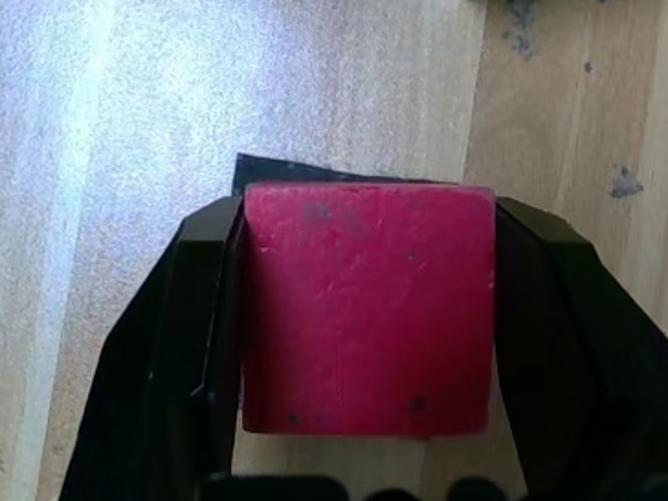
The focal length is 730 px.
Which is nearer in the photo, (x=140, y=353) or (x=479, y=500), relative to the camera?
(x=479, y=500)

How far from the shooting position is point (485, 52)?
150mm

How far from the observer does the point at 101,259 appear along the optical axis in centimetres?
15.4

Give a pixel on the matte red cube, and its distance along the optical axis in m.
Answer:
(367,314), 0.118 m

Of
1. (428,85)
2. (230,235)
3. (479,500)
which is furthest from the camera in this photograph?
(428,85)

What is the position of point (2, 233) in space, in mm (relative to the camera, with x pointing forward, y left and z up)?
(152, 71, 4)

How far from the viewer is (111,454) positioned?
0.074 meters

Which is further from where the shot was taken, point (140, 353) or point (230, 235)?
point (230, 235)

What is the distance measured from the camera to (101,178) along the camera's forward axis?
152 mm

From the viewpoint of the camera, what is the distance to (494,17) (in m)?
0.150

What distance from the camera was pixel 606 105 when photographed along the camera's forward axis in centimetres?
15.1

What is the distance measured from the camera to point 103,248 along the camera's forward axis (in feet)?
0.503

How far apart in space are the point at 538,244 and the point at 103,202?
0.092 metres

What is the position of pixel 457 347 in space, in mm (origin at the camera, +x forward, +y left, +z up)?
(119, -20, -15)

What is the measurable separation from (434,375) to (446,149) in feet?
0.173

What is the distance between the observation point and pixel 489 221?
117mm

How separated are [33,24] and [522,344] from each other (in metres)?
0.119

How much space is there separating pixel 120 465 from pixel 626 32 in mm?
132
